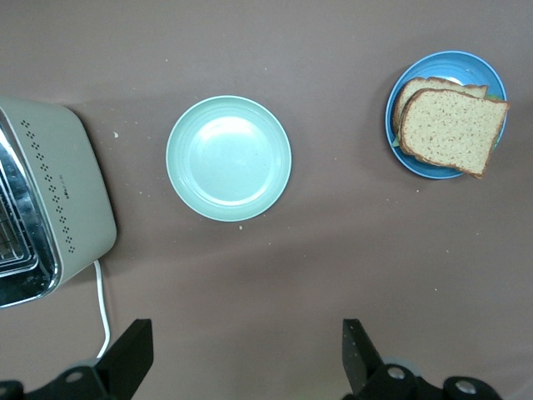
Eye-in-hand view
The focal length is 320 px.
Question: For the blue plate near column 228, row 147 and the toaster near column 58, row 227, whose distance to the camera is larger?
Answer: Given the blue plate near column 228, row 147 and the toaster near column 58, row 227, the farther one from the lens is the blue plate.

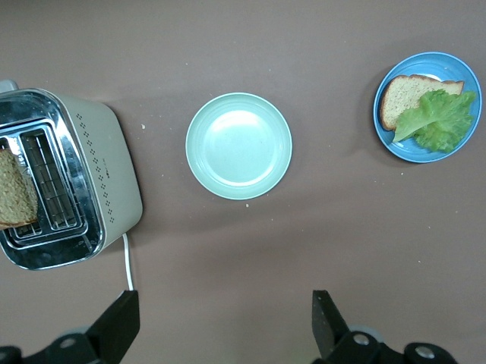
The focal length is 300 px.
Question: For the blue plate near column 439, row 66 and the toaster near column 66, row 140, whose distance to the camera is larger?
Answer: Given the blue plate near column 439, row 66 and the toaster near column 66, row 140, the farther one from the lens is the blue plate.

